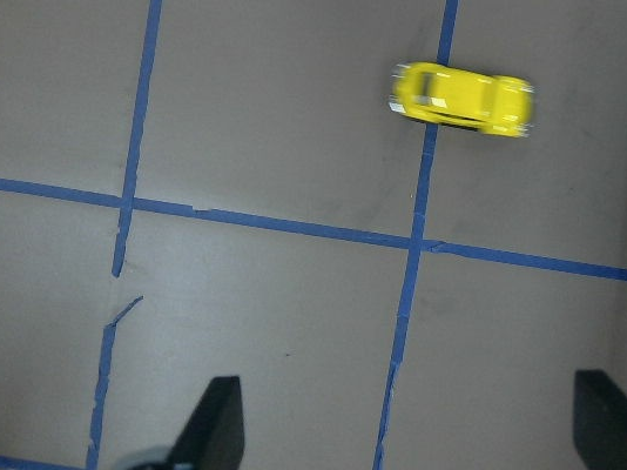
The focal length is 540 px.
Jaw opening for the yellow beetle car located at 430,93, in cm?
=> Just about 4.6cm.
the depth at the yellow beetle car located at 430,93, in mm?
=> The depth is 439mm.
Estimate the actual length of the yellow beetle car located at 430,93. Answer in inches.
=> around 4.6in
